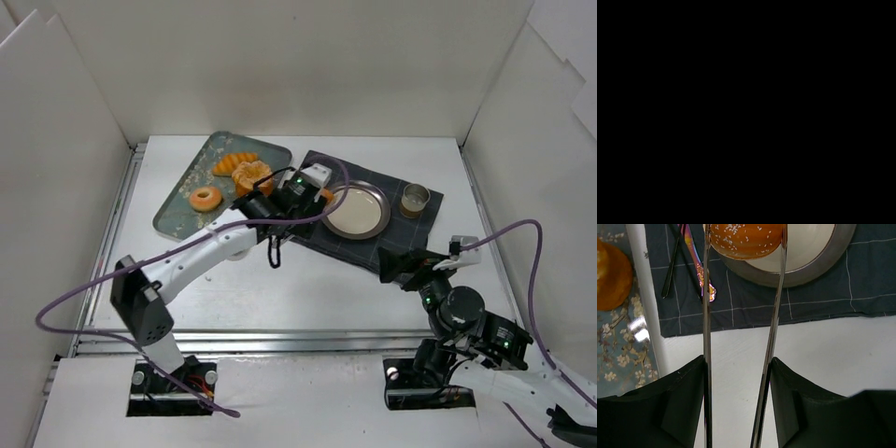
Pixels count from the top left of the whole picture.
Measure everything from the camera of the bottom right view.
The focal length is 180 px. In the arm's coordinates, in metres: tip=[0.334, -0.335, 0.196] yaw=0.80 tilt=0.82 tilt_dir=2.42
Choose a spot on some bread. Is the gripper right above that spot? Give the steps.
Bread: pixel (745, 240)
Spot straight below the gripper: (746, 342)
Offset right in the image: about 0.004 m
Offset up in the image: about 0.106 m
Image right, in the arm's axes = (cos(yaw), sin(yaw)) = (cos(0.80), sin(0.80)) = (0.697, 0.717)
Image up, in the arm's axes = (-sin(yaw), cos(yaw)) = (-0.717, 0.697)
Move = offset right * image right + offset up * image up = 0.004 * (0.697, 0.717) + 0.106 * (-0.717, 0.697) = (-0.073, 0.077) m
Goal = tip + move = (0.334, -0.335) + (-0.073, 0.077) = (0.261, -0.258) m
Distance to move = sqrt((-0.073)^2 + 0.077^2) = 0.106 m
Lined up (within 0.02 m)? 0.106 >= 0.02, so no
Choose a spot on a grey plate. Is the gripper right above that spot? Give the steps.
Grey plate: pixel (821, 266)
Spot straight below the gripper: (746, 342)
Offset right in the image: about 0.113 m
Offset up in the image: about 0.119 m
Image right, in the arm's axes = (cos(yaw), sin(yaw)) = (cos(0.80), sin(0.80)) = (0.697, 0.717)
Image up, in the arm's axes = (-sin(yaw), cos(yaw)) = (-0.717, 0.697)
Move = offset right * image right + offset up * image up = 0.113 * (0.697, 0.717) + 0.119 * (-0.717, 0.697) = (-0.007, 0.164) m
Goal = tip + move = (0.334, -0.335) + (-0.007, 0.164) = (0.327, -0.171) m
Distance to move = sqrt((-0.007)^2 + 0.164^2) = 0.164 m
Lined up (within 0.02 m)? 0.164 >= 0.02, so no
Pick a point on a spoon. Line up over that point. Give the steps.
Spoon: pixel (697, 266)
Spot straight below the gripper: (746, 342)
Offset right in the image: about -0.084 m
Offset up in the image: about 0.131 m
Image right, in the arm's axes = (cos(yaw), sin(yaw)) = (cos(0.80), sin(0.80)) = (0.697, 0.717)
Image up, in the arm's axes = (-sin(yaw), cos(yaw)) = (-0.717, 0.697)
Move = offset right * image right + offset up * image up = -0.084 * (0.697, 0.717) + 0.131 * (-0.717, 0.697) = (-0.152, 0.031) m
Goal = tip + move = (0.334, -0.335) + (-0.152, 0.031) = (0.182, -0.304) m
Distance to move = sqrt((-0.152)^2 + 0.031^2) = 0.155 m
Lined up before moving (within 0.02 m)? 0.155 >= 0.02, so no
